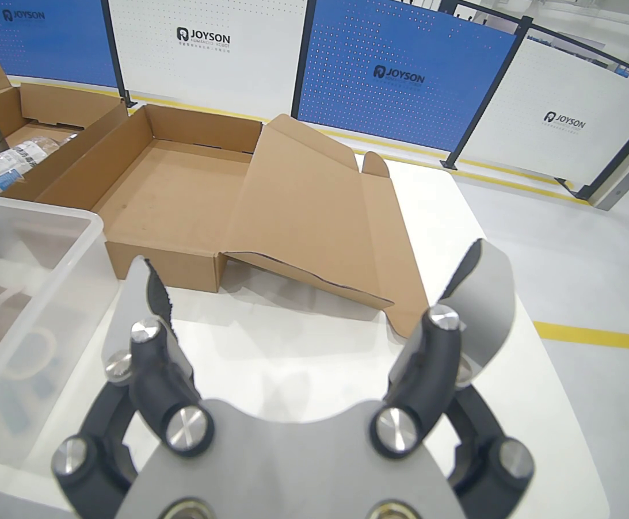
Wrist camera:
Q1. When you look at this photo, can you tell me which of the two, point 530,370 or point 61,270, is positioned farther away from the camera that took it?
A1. point 530,370

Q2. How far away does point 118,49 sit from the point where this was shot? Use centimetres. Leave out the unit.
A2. 193.1

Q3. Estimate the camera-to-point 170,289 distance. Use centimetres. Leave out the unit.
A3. 30.6

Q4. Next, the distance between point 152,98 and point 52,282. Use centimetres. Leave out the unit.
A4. 281.0

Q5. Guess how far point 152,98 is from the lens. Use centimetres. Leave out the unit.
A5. 224.3

